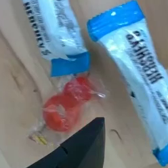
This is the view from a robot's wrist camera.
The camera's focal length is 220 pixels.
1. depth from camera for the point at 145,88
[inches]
4.6 in
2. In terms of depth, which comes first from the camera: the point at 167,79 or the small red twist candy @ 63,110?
the point at 167,79
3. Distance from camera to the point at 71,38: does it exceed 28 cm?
no
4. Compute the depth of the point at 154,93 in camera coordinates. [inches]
4.6 in
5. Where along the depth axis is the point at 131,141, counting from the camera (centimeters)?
14.4 cm
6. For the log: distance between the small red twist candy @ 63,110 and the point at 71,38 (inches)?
2.0 in
